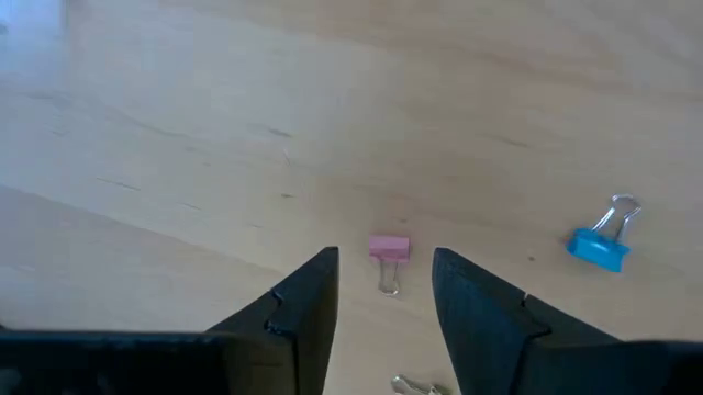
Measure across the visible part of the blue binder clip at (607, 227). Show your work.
Real size ~ 2.5 cm
Endpoints: (592, 263), (621, 194)
Size in pixels = sqrt((621 - 592)**2 + (263 - 194)**2) = 75 px
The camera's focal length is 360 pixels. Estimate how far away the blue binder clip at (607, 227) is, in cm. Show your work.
Depth = focal length * real size / size in pixels = 360 * 2.5 / 75 = 12.0 cm
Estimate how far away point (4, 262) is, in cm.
20.1
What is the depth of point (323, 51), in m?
0.127
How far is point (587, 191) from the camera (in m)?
0.119
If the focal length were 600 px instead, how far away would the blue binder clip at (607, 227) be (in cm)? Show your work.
Depth = focal length * real size / size in pixels = 600 * 2.5 / 75 = 20.0 cm
